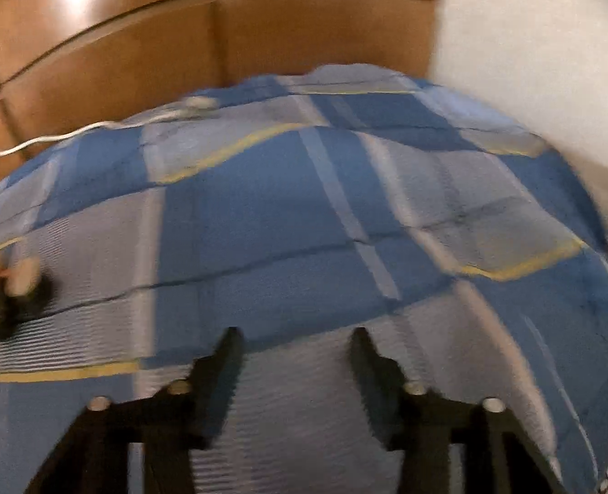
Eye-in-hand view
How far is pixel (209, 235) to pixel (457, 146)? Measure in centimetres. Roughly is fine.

Somewhere around 25 cm.

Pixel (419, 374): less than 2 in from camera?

no

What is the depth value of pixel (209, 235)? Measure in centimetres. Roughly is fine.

It's roughly 17 cm from the lens.

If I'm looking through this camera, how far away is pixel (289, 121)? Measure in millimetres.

The camera is 264 mm from pixel (289, 121).

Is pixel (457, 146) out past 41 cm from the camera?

no

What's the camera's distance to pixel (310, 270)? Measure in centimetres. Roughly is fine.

15 cm, roughly.

